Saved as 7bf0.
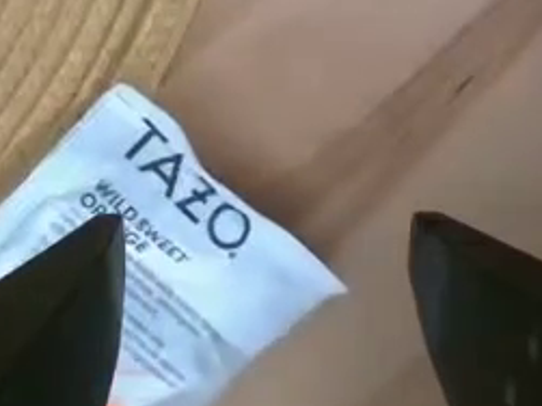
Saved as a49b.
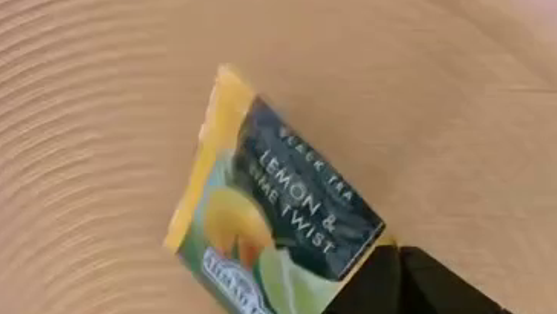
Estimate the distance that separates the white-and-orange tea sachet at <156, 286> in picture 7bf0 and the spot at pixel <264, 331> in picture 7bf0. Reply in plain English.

Measured point to point, the white-and-orange tea sachet at <156, 286> in picture 7bf0 and the spot at pixel <264, 331> in picture 7bf0 are 0.03 m apart.

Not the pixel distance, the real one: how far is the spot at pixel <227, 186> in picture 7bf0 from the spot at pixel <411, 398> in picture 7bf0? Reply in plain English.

A straight line from the spot at pixel <227, 186> in picture 7bf0 to the spot at pixel <411, 398> in picture 7bf0 would be 0.07 m long.

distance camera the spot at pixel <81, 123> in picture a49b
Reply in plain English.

In camera coordinates, the spot at pixel <81, 123> in picture a49b has a depth of 0.18 m.

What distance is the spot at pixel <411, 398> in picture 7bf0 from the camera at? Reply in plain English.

From the lens, the spot at pixel <411, 398> in picture 7bf0 is about 0.18 m away.

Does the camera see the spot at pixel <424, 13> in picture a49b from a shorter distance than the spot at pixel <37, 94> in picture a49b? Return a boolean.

true

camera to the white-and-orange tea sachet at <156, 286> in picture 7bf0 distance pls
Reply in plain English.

The white-and-orange tea sachet at <156, 286> in picture 7bf0 is at a depth of 0.15 m.

